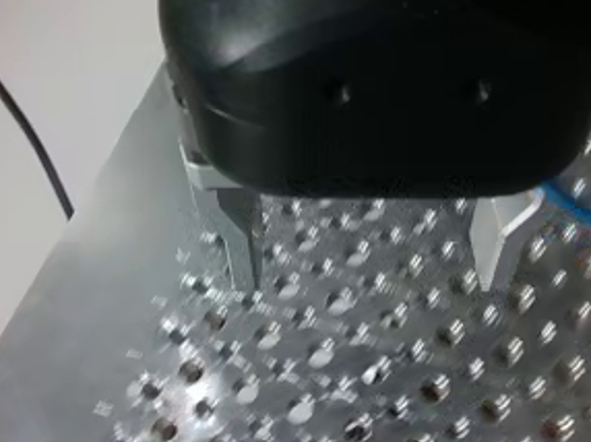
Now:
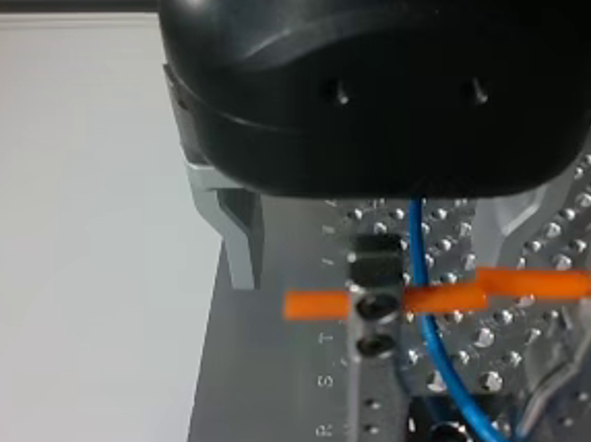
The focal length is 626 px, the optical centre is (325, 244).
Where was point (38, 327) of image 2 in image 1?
out of view
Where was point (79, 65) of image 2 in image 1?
out of view
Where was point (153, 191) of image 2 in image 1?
out of view
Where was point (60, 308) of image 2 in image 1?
out of view
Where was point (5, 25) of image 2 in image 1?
out of view
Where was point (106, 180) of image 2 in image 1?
out of view
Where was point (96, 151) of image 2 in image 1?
out of view
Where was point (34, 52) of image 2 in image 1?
out of view
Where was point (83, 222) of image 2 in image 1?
out of view
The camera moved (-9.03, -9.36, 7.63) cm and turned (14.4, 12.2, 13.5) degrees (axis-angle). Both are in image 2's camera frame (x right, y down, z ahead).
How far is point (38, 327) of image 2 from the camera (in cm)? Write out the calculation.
In image 1: out of view, so can't triangulate
Depth by eye: about 26.9 cm
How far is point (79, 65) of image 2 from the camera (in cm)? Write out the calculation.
In image 1: out of view, so can't triangulate
Depth by eye: about 42.0 cm
